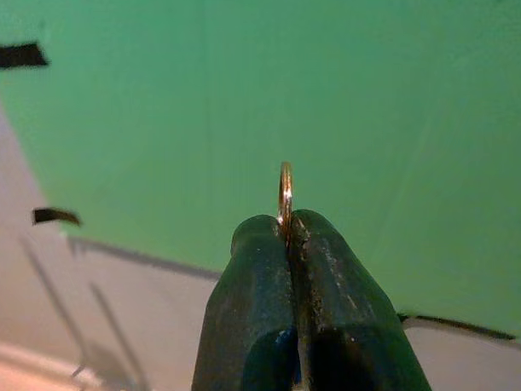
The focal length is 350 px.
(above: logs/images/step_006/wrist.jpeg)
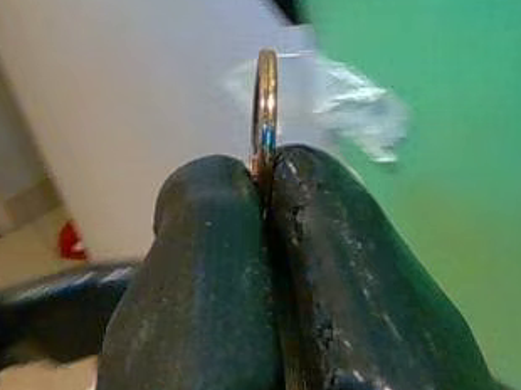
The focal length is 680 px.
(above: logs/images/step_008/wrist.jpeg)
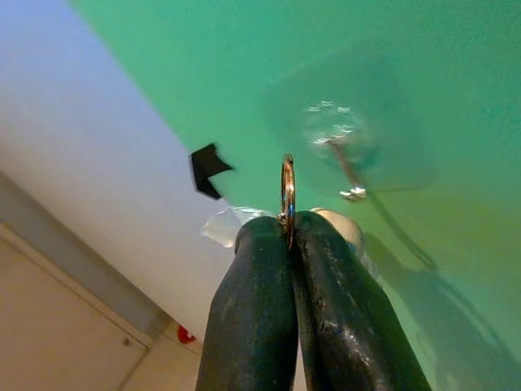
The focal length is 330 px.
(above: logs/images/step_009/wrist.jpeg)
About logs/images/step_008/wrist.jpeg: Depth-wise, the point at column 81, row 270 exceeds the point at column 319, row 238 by 11 cm.
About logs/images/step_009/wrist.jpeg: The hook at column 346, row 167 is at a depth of 13 cm.
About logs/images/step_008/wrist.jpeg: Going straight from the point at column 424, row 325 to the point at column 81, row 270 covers 13 cm.
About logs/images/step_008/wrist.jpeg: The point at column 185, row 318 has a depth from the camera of 6 cm.
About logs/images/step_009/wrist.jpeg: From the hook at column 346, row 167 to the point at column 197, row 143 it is 9 cm.
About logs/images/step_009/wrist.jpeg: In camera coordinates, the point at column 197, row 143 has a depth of 18 cm.
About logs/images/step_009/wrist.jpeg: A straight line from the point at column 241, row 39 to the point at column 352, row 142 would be 5 cm long.
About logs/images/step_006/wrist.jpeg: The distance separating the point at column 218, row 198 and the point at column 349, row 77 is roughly 13 cm.
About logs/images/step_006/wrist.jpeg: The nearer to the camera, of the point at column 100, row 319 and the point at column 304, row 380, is the point at column 304, row 380.
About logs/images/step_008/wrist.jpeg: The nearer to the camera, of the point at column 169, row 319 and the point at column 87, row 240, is the point at column 169, row 319.
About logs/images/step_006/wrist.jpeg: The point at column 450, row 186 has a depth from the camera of 21 cm.
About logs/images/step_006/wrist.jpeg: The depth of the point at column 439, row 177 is 20 cm.
